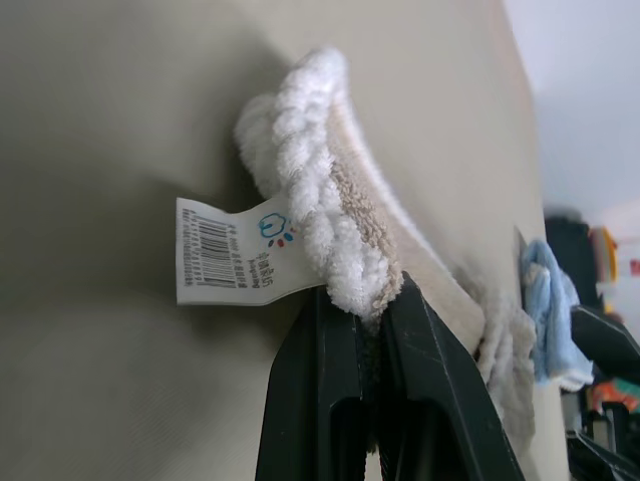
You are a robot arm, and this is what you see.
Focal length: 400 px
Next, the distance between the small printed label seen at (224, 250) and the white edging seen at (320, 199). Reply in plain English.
It comes to 2.7 cm.
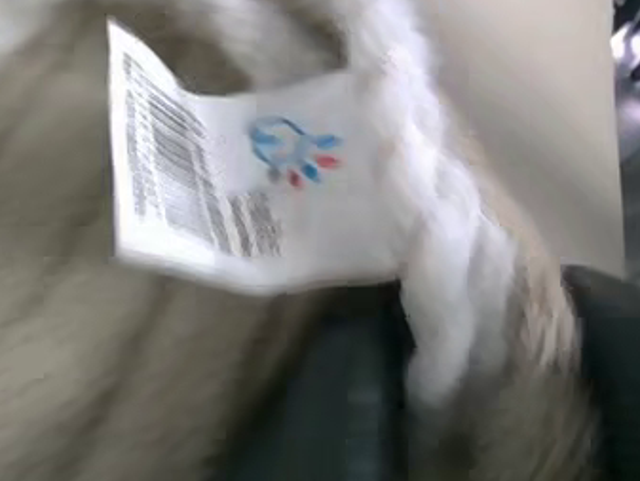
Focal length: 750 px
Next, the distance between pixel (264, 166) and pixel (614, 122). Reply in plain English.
It comes to 29.5 cm.
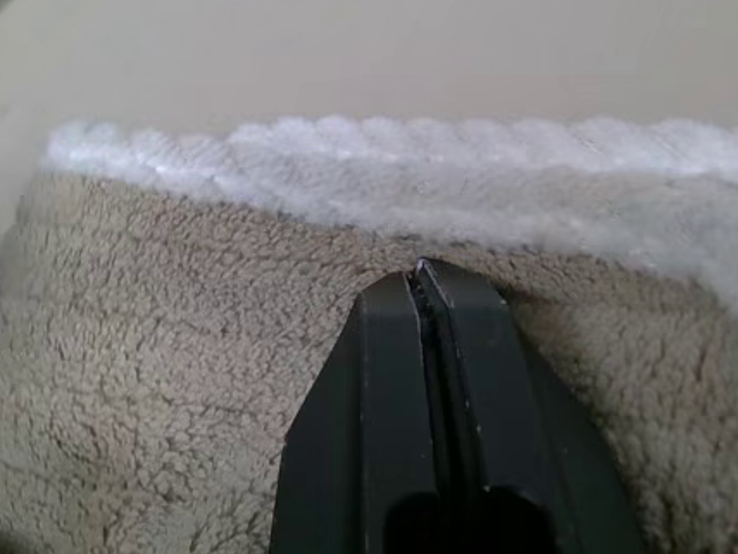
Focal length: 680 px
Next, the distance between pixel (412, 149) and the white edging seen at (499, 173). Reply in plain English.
It comes to 1.5 cm.
